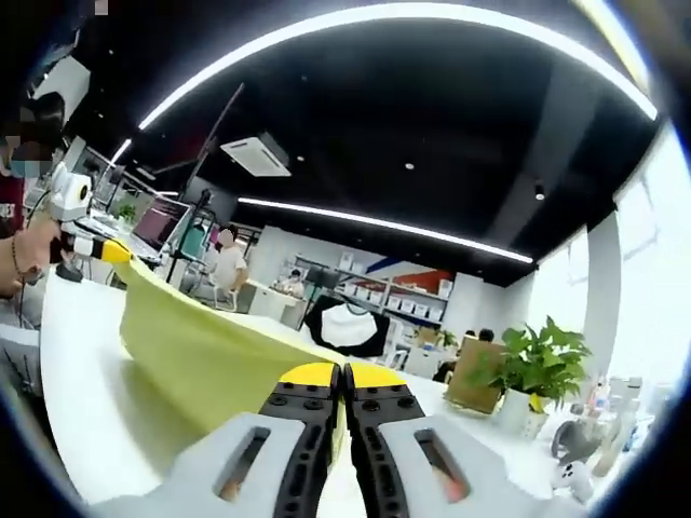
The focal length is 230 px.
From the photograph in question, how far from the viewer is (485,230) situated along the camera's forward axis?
312.4cm

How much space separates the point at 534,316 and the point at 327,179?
412.1 cm

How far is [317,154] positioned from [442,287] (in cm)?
384.2

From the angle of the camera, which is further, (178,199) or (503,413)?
(178,199)

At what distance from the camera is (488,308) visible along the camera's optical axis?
14.261 feet

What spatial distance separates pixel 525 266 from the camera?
3491 millimetres

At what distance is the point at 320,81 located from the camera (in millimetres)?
1637

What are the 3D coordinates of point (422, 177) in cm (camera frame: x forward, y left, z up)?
(259.0, -99.7, 100.9)

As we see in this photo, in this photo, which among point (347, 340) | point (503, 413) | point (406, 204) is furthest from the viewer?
point (406, 204)

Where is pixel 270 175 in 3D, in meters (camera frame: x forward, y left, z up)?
(3.496, 1.201, 1.389)

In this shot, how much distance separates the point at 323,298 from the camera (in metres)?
1.35

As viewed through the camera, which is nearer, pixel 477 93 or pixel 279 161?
pixel 477 93

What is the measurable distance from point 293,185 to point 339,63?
2.68m

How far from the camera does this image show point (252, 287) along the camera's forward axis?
3751mm

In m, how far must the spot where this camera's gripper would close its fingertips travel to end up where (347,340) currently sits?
1.08

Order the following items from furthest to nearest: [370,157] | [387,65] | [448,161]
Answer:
1. [370,157]
2. [448,161]
3. [387,65]

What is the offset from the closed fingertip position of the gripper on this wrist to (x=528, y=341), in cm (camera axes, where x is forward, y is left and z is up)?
(34.6, -54.0, -19.1)

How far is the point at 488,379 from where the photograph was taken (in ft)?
1.65

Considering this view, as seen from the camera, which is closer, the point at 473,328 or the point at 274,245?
the point at 473,328

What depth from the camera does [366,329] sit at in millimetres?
1189

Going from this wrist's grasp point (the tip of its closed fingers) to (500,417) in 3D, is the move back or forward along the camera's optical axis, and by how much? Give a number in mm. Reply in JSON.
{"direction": "forward", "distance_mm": 305}

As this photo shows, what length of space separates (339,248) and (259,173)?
8.996ft

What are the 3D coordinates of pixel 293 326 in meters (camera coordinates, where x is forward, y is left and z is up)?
(4.141, 0.939, -1.294)

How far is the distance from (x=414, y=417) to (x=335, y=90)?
232.4cm

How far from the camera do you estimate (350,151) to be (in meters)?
2.58

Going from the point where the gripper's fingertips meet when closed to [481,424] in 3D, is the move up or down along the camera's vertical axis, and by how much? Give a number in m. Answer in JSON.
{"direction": "down", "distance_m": 0.433}

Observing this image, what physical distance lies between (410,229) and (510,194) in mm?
1888
